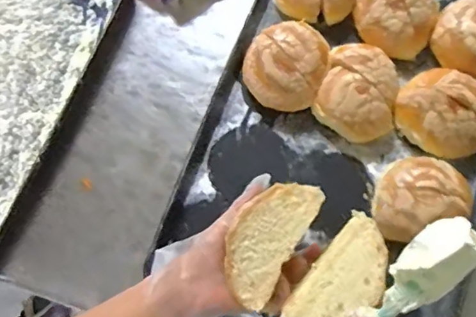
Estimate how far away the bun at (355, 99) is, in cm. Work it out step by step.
Edge pixels: (354, 43), (354, 143)
Actual size ≈ 13.9 cm
Size in pixels = 143 − 43 = 100 px
Focal length ≈ 510 px
Distance = focal length × actual size ÷ size in pixels = 510 × 13.9 ÷ 100 = 70.9 cm
